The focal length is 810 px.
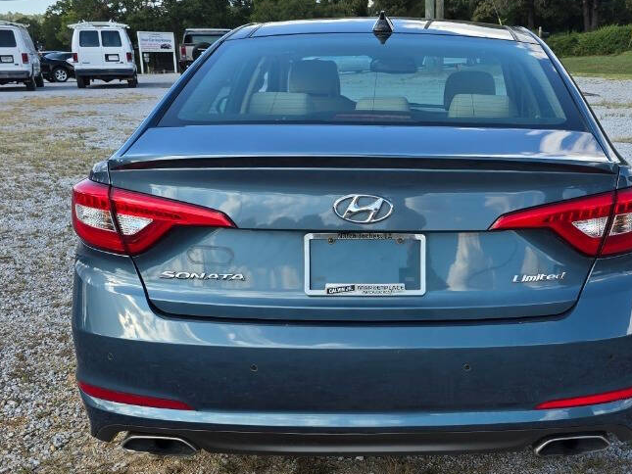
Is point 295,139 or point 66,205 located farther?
point 66,205

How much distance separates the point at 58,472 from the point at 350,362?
146 cm

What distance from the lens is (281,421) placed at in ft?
7.45

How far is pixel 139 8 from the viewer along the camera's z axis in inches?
3249

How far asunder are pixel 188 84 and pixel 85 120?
1354 cm

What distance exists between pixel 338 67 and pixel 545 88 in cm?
78

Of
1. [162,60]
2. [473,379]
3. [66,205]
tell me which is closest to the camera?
[473,379]

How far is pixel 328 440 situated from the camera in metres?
2.26

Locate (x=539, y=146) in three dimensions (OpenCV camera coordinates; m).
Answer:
(0.66, -0.27, 2.34)

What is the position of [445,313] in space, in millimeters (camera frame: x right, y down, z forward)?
(356, 212, 2190)

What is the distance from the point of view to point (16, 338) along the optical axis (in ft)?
14.7

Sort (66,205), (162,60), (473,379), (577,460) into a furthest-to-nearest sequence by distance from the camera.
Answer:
(162,60)
(66,205)
(577,460)
(473,379)

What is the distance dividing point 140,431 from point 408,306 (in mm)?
884

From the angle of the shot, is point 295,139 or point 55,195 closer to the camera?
point 295,139

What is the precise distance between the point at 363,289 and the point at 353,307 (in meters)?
0.06

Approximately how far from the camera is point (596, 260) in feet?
7.34

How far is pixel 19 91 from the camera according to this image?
28.2 m

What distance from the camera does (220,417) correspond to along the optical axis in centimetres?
232

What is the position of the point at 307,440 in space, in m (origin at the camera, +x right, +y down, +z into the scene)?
(-0.02, 0.58, 2.27)

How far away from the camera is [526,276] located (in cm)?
219

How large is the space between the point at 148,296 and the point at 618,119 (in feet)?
41.5

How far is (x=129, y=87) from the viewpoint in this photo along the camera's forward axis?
29.7 m
